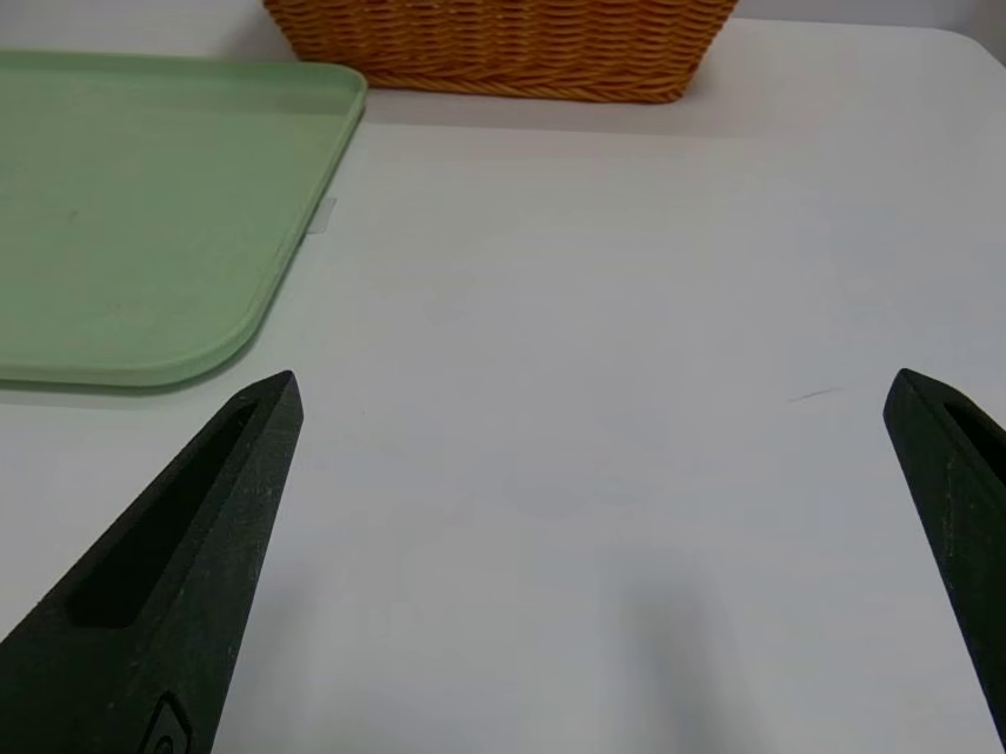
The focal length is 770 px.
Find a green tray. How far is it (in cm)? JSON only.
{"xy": [40, 207], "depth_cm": 33.8}
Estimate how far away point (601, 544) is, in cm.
21.8
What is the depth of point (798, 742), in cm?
17.8
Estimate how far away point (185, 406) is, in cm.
25.4
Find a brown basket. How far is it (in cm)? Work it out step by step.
Location: (605, 51)
Edges: (294, 51), (705, 51)
Apparent size = 705 - 294 = 411 px
Physical size ≈ 23.0 cm
Distance from the camera = focal length * physical size / apparent size = 770 * 23.0 / 411 = 43.1 cm
